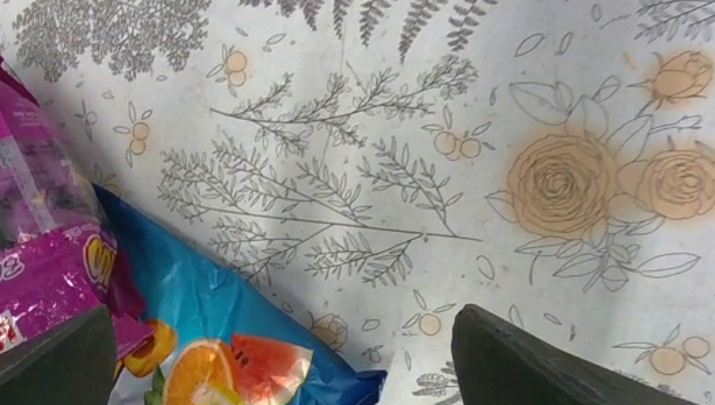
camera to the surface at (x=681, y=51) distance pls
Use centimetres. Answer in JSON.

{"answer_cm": 23.8}

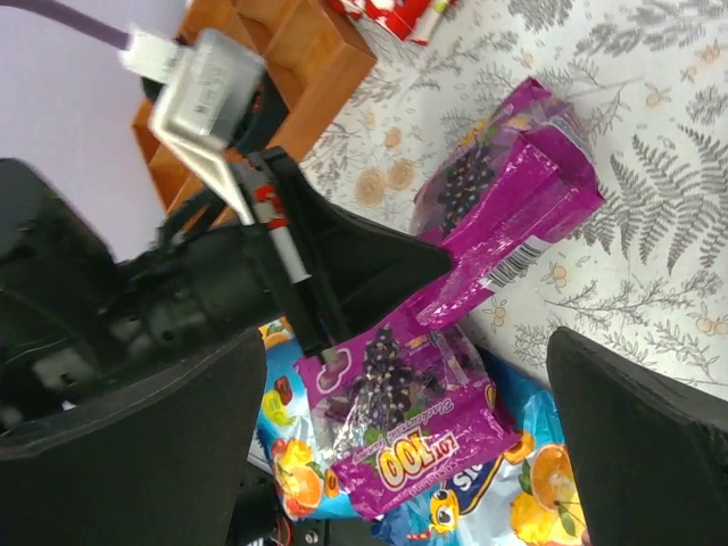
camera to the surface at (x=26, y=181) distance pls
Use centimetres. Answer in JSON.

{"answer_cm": 17.5}

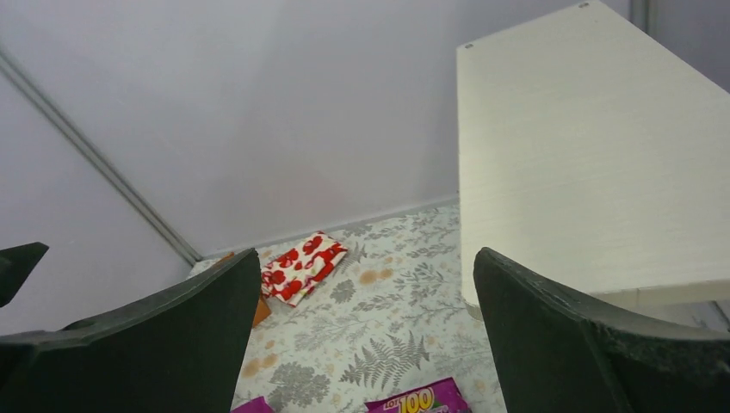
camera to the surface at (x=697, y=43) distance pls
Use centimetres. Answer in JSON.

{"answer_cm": 50.0}

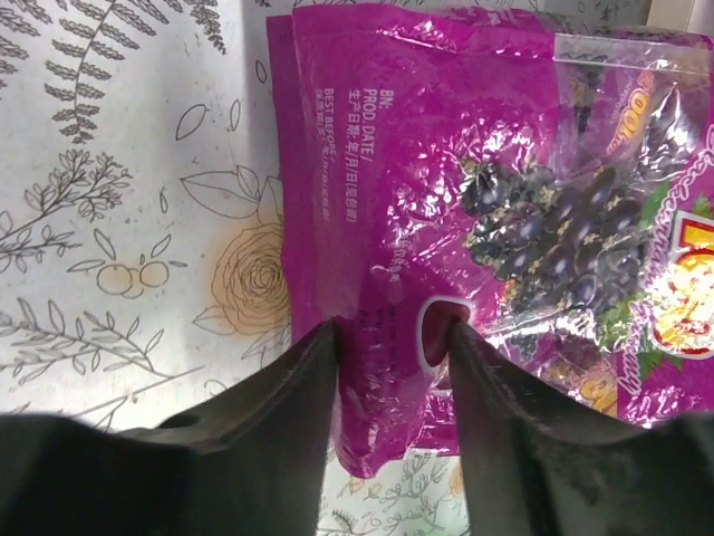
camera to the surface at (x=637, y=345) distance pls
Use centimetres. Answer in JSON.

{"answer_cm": 15.8}

